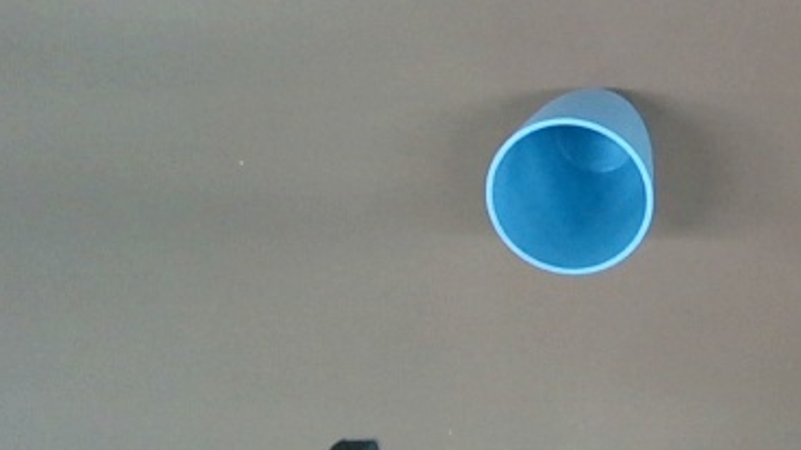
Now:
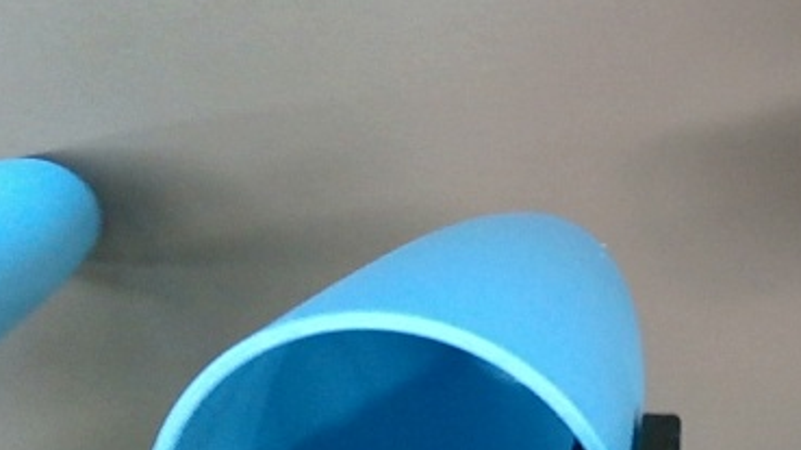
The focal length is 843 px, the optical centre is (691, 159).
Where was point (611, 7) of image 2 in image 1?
out of view
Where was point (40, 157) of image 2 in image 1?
out of view
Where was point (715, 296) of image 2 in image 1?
[324, 227]
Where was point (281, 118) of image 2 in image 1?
out of view
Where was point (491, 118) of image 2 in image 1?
[164, 45]
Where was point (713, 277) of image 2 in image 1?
[323, 211]
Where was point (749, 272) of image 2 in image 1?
[353, 215]
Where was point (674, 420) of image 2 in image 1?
on the gripper
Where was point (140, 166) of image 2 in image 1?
out of view
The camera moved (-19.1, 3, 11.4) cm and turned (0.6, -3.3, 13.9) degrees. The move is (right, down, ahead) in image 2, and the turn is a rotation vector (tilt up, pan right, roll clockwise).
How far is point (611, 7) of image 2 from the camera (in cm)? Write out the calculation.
In image 1: out of view, so can't triangulate
Depth ≈ 36.6 cm
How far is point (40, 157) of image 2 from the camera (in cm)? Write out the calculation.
In image 1: out of view, so can't triangulate
Depth ≈ 38.8 cm
